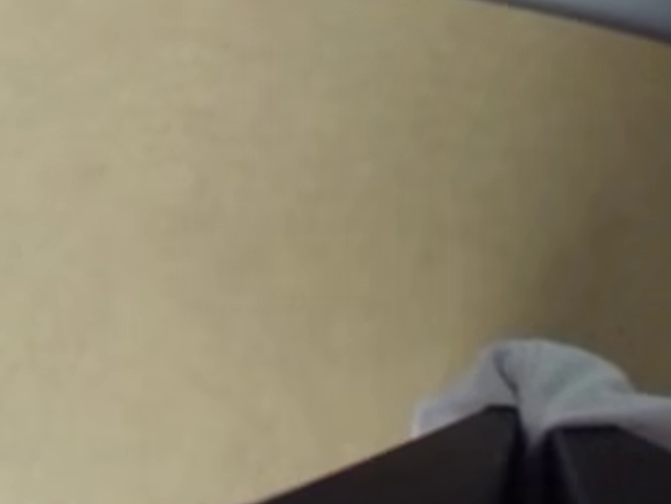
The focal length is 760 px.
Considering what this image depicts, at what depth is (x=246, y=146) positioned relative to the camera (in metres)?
0.198

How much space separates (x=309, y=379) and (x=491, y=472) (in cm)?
10.5

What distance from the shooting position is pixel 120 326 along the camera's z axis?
0.181 meters

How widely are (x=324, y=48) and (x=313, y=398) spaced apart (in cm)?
9.7

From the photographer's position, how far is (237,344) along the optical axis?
7.10 inches

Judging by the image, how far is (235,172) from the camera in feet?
0.641

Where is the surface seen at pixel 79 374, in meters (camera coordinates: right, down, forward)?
(-0.065, 0.030, 0.177)

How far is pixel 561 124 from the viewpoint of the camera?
7.93 inches

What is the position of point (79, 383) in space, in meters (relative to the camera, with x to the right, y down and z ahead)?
(-0.064, 0.032, 0.177)

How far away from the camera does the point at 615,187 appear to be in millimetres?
195

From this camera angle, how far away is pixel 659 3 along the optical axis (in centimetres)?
22.1

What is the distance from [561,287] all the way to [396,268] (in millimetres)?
42

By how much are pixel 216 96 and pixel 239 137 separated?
0.049ft

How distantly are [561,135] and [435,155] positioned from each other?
0.119 ft

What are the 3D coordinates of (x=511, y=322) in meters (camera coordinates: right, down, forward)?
(0.043, 0.018, 0.182)

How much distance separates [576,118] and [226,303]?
0.108 m

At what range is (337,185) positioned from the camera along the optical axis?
194mm

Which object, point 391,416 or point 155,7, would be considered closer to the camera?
point 391,416

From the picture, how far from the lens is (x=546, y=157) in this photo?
0.198m

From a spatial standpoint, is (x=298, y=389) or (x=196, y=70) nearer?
(x=298, y=389)

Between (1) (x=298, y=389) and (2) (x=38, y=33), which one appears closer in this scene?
(1) (x=298, y=389)
